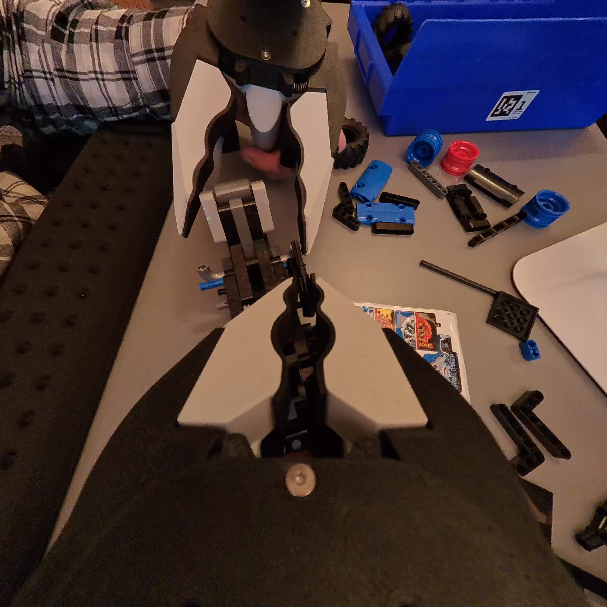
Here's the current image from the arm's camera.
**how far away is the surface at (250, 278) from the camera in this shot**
16.4 centimeters.

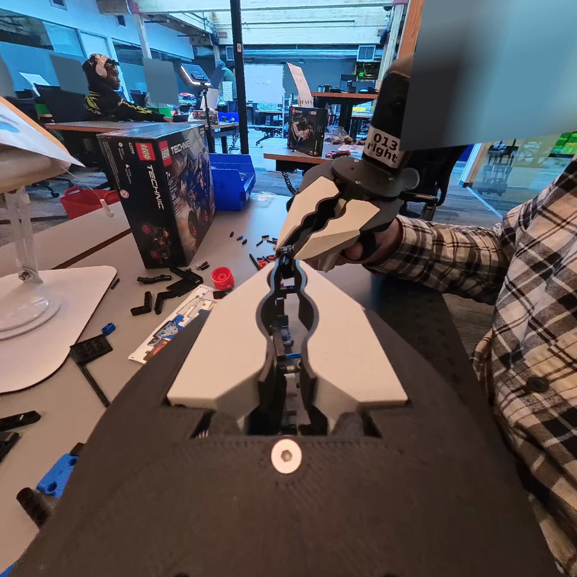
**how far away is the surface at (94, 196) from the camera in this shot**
207.5 centimeters.

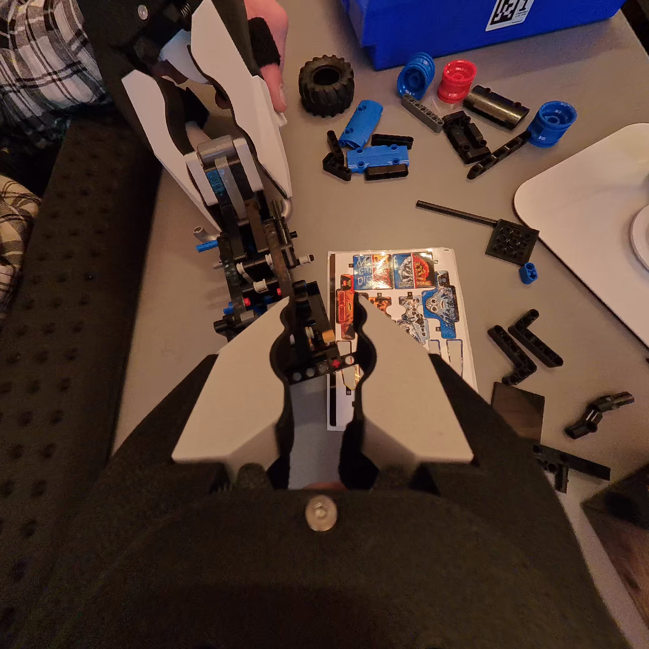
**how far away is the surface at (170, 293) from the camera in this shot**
23.4 centimeters.

